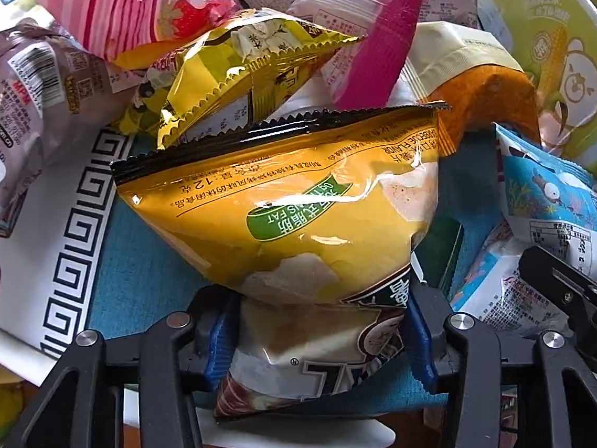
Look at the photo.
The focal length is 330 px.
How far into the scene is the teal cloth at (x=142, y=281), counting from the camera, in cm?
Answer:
12.2 cm.
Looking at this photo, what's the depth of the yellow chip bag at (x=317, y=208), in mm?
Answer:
77 mm.
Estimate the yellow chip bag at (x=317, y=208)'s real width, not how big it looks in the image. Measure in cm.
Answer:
4.7 cm.
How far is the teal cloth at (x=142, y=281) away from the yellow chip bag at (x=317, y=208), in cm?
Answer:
9.8 cm.
